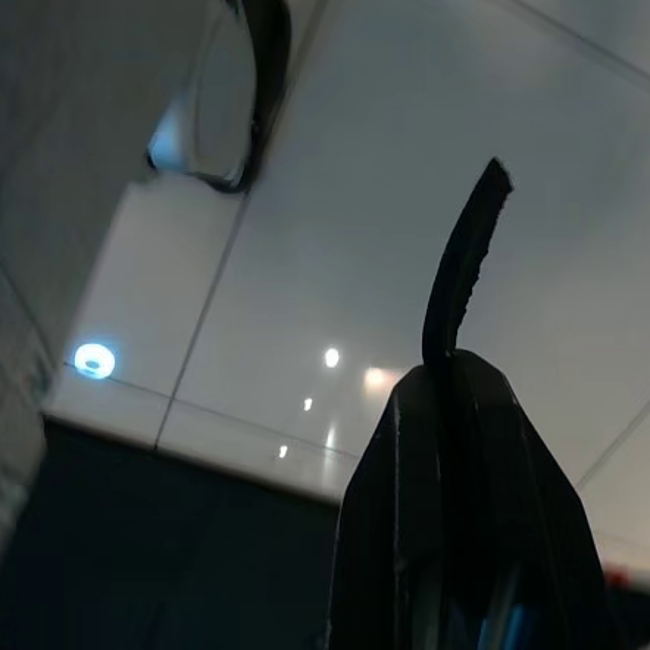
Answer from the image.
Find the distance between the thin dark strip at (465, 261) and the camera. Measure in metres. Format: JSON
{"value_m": 0.098}

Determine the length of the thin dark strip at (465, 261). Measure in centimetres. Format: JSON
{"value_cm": 3.8}

